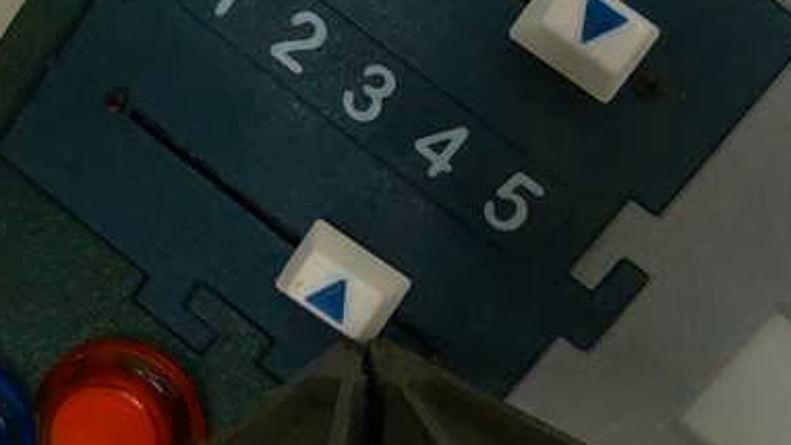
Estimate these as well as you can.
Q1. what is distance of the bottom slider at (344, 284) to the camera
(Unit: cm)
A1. 14.3cm

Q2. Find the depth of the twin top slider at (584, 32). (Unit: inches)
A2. 5.0in

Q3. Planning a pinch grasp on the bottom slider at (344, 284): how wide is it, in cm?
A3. 1.4cm

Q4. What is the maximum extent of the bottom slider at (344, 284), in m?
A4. 0.019m

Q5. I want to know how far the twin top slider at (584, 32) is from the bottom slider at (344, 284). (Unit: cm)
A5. 5.3cm

